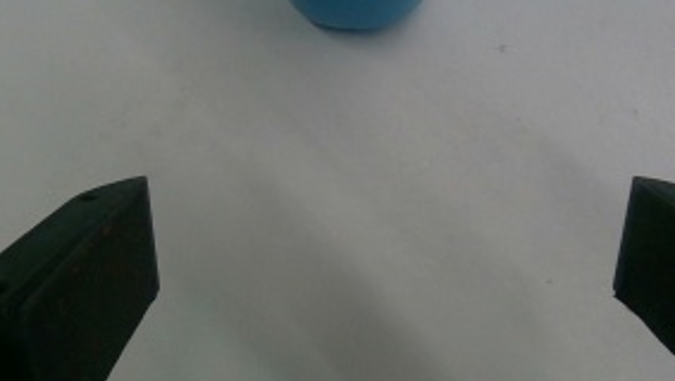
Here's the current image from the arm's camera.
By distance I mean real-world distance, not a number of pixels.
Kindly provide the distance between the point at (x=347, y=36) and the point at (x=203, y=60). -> 1.8 inches
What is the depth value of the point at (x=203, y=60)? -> 6.4 inches
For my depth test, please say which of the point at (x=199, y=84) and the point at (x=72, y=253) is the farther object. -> The point at (x=199, y=84)
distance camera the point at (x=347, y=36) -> 6.3 inches
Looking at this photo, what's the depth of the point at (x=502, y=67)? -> 6.1 inches
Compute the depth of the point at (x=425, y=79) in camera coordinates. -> 6.2 inches
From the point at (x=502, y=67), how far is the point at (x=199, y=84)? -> 3.7 inches
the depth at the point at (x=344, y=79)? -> 6.2 inches
